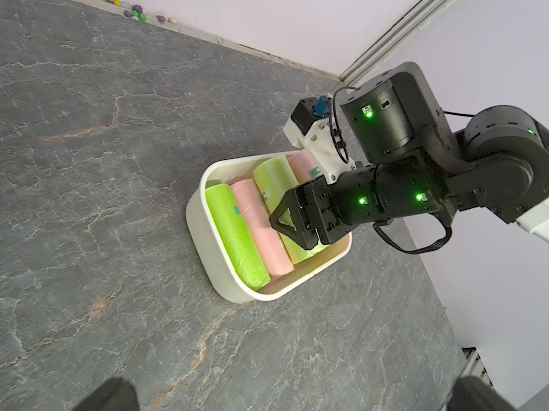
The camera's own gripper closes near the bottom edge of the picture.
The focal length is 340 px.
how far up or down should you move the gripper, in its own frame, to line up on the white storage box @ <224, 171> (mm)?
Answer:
Down: 61 millimeters.
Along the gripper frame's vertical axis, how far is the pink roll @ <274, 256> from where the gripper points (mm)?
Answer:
Down: 152 millimeters.
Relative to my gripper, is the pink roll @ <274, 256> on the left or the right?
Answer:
Left.
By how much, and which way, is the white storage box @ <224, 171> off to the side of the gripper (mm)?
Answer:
Left: 74 millimeters.
